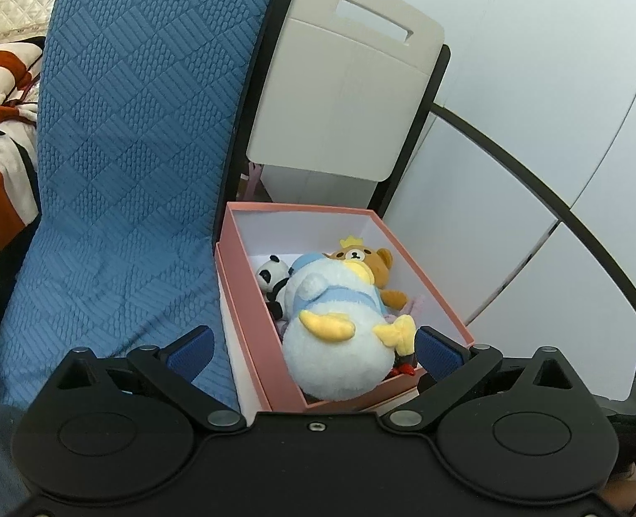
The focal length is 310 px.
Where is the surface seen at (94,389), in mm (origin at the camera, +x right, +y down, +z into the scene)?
(-57, 33, 60)

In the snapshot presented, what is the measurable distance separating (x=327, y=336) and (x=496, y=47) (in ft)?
2.104

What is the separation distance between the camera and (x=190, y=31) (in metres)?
0.329

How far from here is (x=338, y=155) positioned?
0.529 metres

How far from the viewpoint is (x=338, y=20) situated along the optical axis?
0.362 m

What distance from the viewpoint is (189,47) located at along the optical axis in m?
0.347

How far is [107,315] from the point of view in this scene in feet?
1.261

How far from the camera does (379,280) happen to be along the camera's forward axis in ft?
1.783

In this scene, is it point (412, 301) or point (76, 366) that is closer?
point (76, 366)

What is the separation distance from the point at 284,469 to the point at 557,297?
0.568 meters

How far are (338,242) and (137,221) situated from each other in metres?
0.405

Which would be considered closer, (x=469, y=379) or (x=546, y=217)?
(x=469, y=379)

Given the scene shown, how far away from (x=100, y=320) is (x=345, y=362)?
357mm

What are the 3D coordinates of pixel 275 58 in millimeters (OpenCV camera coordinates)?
(-60, -278, 372)

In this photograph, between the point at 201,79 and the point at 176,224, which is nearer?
the point at 201,79

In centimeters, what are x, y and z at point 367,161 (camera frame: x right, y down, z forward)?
(9.2, -18.1, 56.5)

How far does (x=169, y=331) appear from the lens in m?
0.413

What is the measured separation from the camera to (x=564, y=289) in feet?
1.366

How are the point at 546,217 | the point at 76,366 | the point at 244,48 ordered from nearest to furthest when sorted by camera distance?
the point at 76,366
the point at 244,48
the point at 546,217

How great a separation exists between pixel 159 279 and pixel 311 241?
0.298m

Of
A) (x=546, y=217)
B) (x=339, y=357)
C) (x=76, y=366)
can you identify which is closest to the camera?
(x=76, y=366)

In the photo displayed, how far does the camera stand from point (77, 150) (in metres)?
0.371

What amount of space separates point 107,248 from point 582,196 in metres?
0.821
